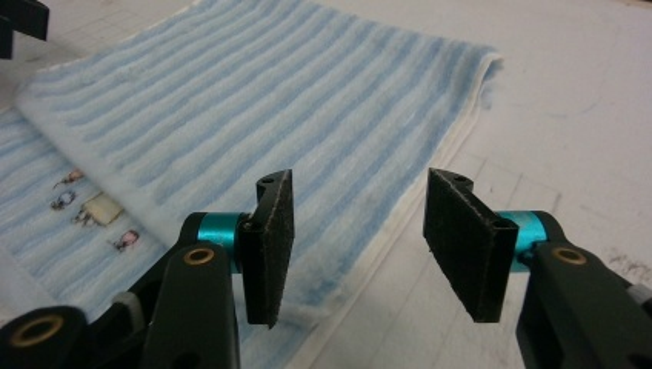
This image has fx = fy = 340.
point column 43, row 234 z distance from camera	16.1 cm.
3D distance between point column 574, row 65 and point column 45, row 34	38.0 cm.
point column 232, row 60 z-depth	25.5 cm.
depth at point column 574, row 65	24.3 cm.
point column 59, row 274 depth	14.8 cm.
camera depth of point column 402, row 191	17.4 cm.
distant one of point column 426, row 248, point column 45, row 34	Point column 45, row 34.
